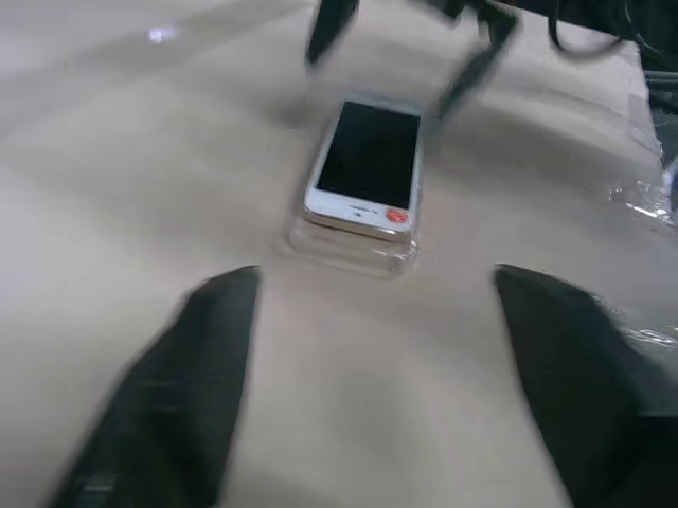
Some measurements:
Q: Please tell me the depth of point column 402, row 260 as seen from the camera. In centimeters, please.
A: 19.6 cm
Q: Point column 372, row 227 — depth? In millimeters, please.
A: 207 mm
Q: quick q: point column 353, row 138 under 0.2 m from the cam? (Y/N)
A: N
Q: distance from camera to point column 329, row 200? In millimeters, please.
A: 211 mm
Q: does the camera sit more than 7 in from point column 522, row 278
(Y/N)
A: N
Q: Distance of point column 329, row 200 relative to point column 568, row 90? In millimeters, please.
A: 315 mm
